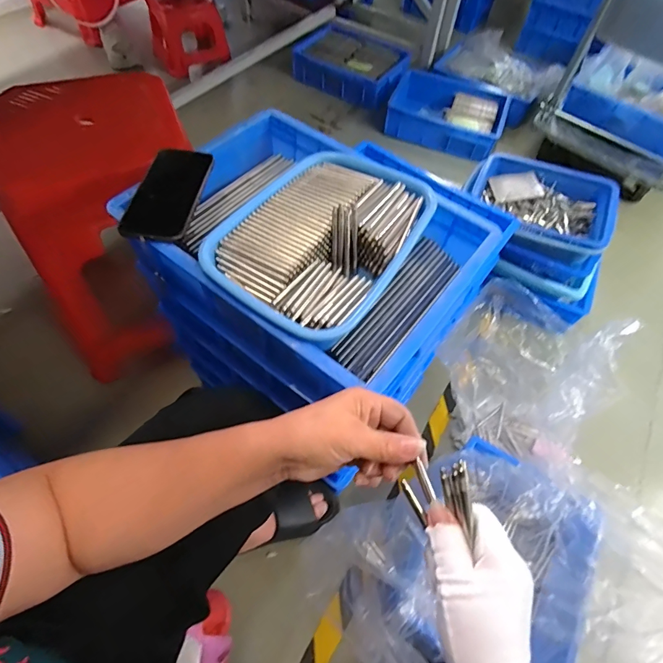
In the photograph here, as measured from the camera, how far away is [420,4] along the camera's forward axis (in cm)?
208.5

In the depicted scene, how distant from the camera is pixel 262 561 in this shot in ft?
2.416

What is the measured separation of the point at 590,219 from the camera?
950mm

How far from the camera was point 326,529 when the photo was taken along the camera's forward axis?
742 mm

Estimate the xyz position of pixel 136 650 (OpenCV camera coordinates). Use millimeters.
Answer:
(-182, 297, 375)

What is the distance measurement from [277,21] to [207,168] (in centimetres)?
198.3

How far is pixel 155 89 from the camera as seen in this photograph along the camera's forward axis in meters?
0.687

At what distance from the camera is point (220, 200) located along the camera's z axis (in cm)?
59.8

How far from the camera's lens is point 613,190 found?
0.917 metres

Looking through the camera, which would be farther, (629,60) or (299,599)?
(629,60)

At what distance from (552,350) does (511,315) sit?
0.126m

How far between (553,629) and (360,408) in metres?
0.514

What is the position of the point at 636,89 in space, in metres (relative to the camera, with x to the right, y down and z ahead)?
(0.969, -0.767, 1.275)

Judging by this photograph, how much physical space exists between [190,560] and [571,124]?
156.8 centimetres

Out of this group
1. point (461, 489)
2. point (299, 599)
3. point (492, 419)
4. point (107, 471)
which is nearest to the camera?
point (461, 489)

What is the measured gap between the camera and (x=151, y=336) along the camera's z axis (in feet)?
2.771

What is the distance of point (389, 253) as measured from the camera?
1.651 feet

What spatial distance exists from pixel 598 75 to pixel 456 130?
0.442 meters

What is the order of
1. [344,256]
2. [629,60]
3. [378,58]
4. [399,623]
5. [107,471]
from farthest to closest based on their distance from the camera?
[378,58] → [629,60] → [399,623] → [344,256] → [107,471]

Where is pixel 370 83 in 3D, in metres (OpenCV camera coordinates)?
(0.152, -0.957, 1.552)

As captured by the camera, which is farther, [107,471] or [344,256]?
[344,256]

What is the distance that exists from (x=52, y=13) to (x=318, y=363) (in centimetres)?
219.2
